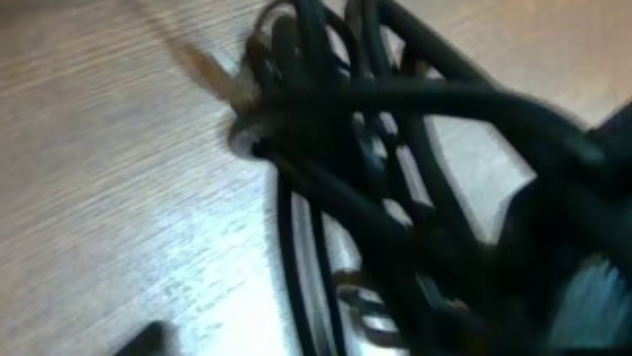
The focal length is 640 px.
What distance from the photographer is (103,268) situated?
23.2 centimetres

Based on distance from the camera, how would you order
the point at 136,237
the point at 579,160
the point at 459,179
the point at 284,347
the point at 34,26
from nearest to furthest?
1. the point at 579,160
2. the point at 34,26
3. the point at 136,237
4. the point at 284,347
5. the point at 459,179

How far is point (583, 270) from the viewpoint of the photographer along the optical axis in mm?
68

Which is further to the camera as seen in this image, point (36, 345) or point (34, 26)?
point (36, 345)

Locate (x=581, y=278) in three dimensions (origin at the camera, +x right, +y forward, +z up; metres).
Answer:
(0.029, 0.069, -0.011)

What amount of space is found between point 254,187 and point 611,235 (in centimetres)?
21.6

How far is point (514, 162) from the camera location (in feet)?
1.446

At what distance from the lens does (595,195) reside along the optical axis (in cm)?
7.0

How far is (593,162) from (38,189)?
184mm

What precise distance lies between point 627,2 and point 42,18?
0.498m

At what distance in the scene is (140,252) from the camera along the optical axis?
241mm

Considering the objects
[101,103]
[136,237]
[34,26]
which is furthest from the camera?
[136,237]

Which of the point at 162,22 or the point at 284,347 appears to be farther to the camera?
the point at 284,347

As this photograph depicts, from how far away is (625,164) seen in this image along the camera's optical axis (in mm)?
70

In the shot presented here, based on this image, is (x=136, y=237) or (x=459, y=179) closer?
(x=136, y=237)

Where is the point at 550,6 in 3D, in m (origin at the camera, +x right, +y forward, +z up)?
(0.164, 0.436, 0.120)

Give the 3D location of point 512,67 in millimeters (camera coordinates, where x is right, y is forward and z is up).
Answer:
(129, 413, 72)

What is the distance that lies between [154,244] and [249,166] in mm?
51

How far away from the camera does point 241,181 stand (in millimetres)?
269

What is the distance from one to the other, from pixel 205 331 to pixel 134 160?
8.4 centimetres

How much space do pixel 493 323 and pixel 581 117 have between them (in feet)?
1.558

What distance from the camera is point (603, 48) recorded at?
20.22 inches

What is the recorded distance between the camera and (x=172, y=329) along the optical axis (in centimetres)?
26.0
